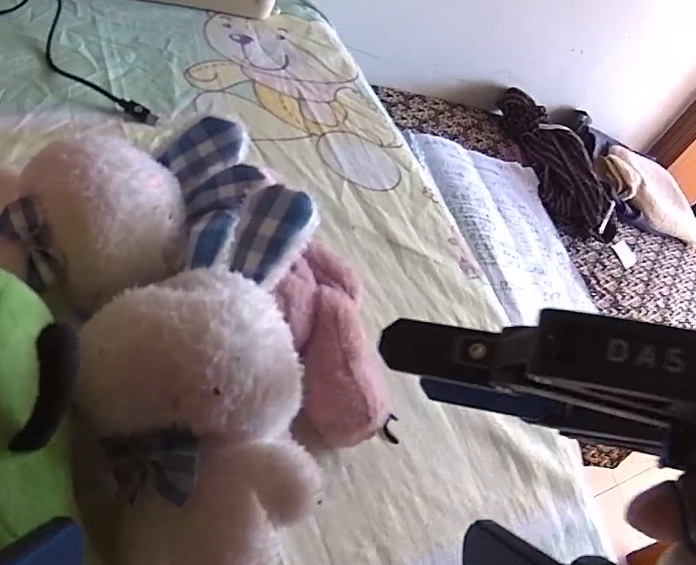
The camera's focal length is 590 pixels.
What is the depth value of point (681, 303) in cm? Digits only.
87.3
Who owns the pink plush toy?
Can't tell from the photo.
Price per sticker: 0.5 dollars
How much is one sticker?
0.5 dollars
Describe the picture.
Several plush toys lie on a pale sheet printed with a cartoon bear, with a black gripper-like device on the right and some clothes in the background.
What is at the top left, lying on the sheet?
It is a black cable with a USB plug.
